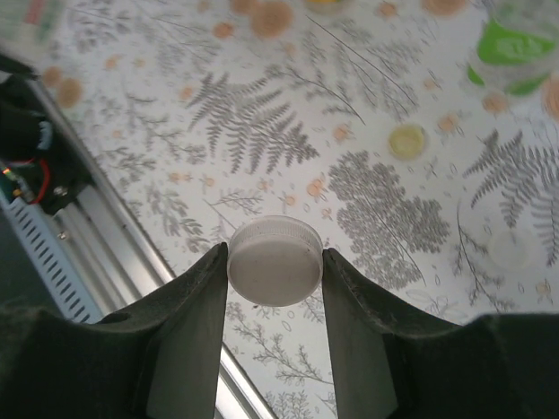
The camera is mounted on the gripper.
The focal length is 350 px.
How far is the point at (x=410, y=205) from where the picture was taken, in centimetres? 31.4 cm
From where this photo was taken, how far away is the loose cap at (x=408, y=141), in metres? 0.323 m
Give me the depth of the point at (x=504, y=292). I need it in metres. 0.285 m
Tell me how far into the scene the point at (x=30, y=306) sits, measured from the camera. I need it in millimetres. 404 mm
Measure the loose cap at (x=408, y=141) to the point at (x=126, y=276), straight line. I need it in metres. 0.319 m
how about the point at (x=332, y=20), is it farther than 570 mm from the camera no
